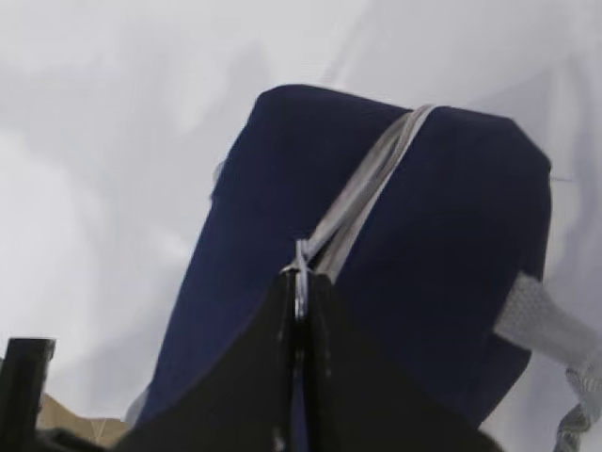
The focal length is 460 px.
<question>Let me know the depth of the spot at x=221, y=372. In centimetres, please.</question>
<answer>7.6 cm</answer>
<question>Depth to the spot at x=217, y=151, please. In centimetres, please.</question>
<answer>42.0 cm</answer>
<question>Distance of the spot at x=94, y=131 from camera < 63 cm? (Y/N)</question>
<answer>Y</answer>
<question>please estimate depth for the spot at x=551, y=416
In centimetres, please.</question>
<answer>31.5 cm</answer>
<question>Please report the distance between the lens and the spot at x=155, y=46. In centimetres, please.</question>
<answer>46.1 cm</answer>
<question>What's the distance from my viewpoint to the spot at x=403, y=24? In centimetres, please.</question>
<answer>38.4 cm</answer>
